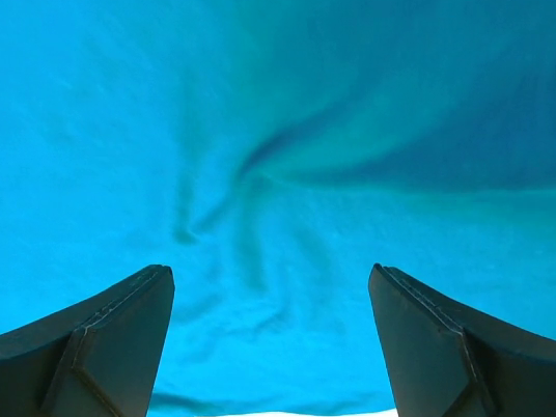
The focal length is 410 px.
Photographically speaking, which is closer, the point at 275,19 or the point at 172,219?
the point at 275,19

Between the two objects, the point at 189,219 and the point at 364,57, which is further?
the point at 189,219

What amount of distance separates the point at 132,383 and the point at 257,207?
0.102 meters

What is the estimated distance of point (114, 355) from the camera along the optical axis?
9.3 cm

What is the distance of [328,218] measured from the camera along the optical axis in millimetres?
186

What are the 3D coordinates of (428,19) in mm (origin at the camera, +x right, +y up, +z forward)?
(45, 56, 122)

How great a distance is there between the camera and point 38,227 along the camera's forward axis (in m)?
0.237

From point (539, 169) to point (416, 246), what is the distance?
0.059 metres

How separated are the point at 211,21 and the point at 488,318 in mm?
120

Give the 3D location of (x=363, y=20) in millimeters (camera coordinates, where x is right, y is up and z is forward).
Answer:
(26, 58, 126)

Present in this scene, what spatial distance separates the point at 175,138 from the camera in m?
0.172

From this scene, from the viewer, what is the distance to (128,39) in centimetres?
14.6

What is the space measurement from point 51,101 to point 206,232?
93mm

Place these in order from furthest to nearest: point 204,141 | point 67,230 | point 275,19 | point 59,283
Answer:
point 59,283, point 67,230, point 204,141, point 275,19

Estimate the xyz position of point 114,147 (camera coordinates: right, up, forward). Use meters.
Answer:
(-0.074, 0.027, 0.182)

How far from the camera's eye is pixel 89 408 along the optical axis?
0.266ft

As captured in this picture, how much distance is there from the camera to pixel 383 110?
0.145 meters

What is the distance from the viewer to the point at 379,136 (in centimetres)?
15.2

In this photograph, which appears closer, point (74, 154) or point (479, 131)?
point (479, 131)

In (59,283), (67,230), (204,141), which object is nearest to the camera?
(204,141)

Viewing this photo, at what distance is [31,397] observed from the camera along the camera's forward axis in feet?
0.202

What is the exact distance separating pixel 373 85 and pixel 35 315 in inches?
12.53

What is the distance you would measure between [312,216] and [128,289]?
98 millimetres
